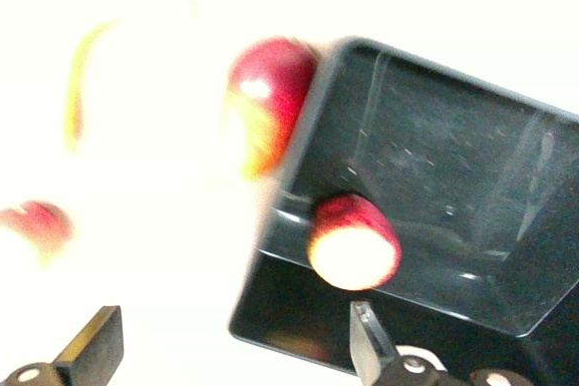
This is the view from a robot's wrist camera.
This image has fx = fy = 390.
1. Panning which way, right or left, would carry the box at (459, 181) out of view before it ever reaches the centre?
Left.
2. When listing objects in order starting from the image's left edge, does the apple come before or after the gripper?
After.
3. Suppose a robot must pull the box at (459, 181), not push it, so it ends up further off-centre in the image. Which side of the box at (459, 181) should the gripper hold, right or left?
Right.
